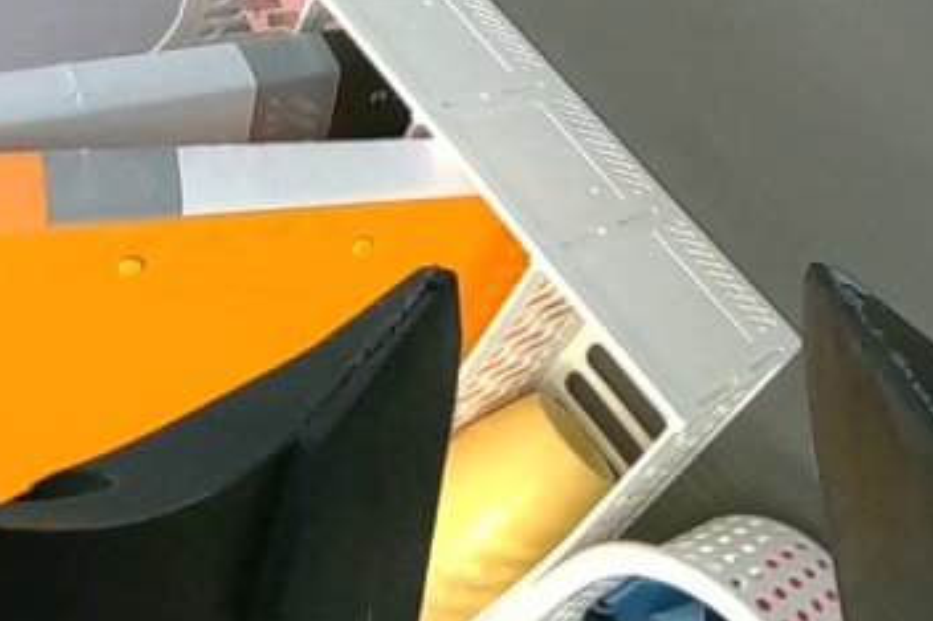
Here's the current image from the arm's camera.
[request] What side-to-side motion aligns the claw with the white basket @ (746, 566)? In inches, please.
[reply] right: 1.9 inches
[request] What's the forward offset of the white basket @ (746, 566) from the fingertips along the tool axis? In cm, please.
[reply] 5.7 centimeters
